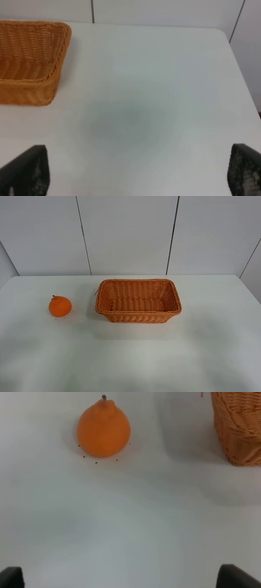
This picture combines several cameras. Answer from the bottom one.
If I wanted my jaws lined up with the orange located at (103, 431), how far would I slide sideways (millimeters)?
left 10
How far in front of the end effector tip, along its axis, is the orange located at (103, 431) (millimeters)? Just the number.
286
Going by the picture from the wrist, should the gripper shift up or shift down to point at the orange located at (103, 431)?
up
